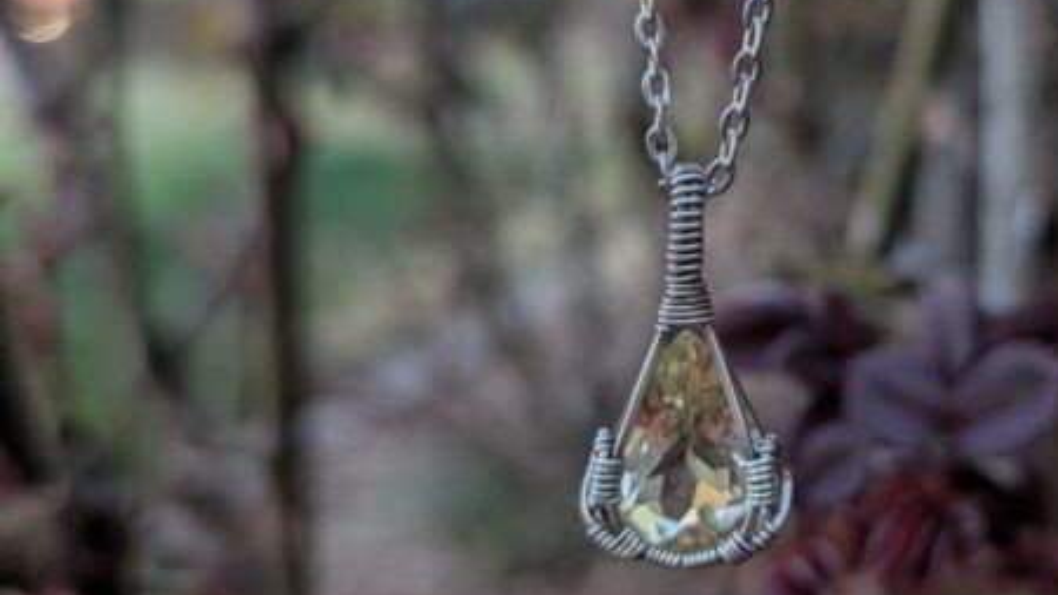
Quick one: depth of the yellow gemstone near (687,448) in inches?
=> In camera coordinates, the yellow gemstone near (687,448) has a depth of 8.9 inches.
gripper aperture needed for the yellow gemstone near (687,448) in inches?
=> In reality, the yellow gemstone near (687,448) is 0.4 inches wide.
From where this photo was taken, how far away is the silver wire wrap near (612,445) in inches?
=> From the lens, the silver wire wrap near (612,445) is about 8.9 inches away.
